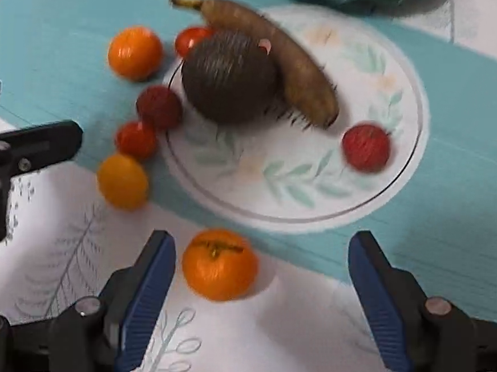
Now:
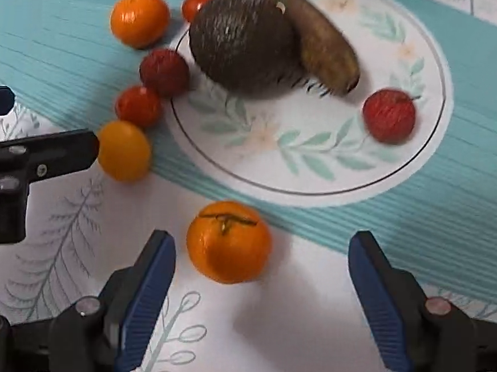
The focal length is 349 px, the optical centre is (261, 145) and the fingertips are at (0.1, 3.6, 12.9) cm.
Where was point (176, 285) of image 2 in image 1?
[172, 302]
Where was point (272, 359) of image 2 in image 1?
[263, 368]
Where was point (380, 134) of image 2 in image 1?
[358, 164]
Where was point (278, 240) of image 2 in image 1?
[264, 264]
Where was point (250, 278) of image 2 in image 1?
[239, 297]
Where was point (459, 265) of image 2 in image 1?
[433, 283]
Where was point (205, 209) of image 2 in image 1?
[198, 235]
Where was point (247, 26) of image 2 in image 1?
[234, 69]
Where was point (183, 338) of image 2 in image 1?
[180, 350]
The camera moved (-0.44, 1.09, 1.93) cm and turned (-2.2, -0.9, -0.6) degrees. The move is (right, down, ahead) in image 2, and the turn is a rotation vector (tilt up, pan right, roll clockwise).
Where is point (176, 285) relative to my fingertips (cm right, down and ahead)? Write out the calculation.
In image 1: (172, 302)
Lens distortion: too large to triangulate
Depth ~ 16.9 cm
Right of the camera ~ -4.5 cm
Down from the camera ~ 7.3 cm
From the fingertips = (right, down, depth) - fingertips = (-4.5, 7.3, 16.9) - (0.1, 3.6, 12.9) = (-4.6, 3.7, 4.0) cm
Between the fingers? no
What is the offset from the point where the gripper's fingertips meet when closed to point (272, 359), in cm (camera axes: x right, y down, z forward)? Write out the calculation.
In image 1: (263, 368)
Lens distortion: too large to triangulate
Depth ~ 14.9 cm
Right of the camera ~ 0.5 cm
Down from the camera ~ 10.6 cm
From the fingertips = (right, down, depth) - fingertips = (0.5, 10.6, 14.9) - (0.1, 3.6, 12.9) = (0.4, 7.0, 2.0) cm
Between the fingers? no
